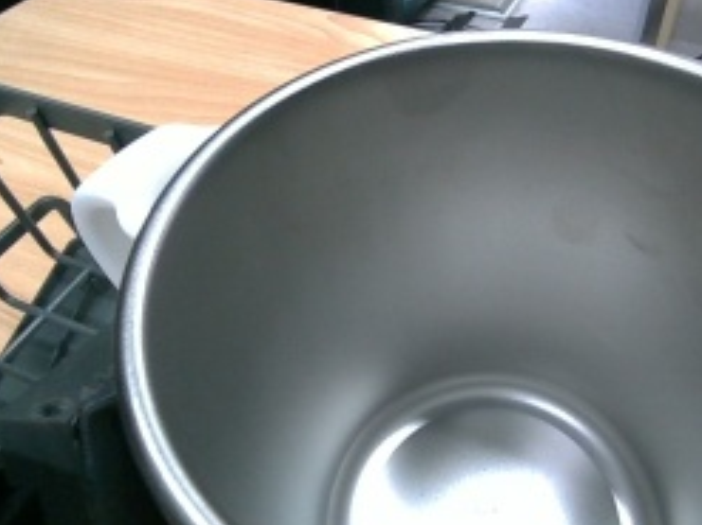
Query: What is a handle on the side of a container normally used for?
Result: It is used for gripping the container so it can be lifted or carried.
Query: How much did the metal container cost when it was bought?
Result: Can't tell from the photo.
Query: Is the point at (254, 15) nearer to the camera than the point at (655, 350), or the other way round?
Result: The point at (655, 350)
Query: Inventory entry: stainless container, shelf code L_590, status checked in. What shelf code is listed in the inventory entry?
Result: L_590
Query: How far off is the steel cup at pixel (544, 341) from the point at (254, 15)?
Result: 0.365 m
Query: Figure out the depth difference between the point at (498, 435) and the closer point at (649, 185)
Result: 0.028 m
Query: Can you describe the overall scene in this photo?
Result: A shiny metal container with a white handle is seen from above, filling most of the view. To its left is a dark green lattice that looks like part of a basket or crate. A light wood-grain surface lies behind them, with some indistinct items along the top edge.
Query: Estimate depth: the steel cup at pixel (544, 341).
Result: 0.119 m
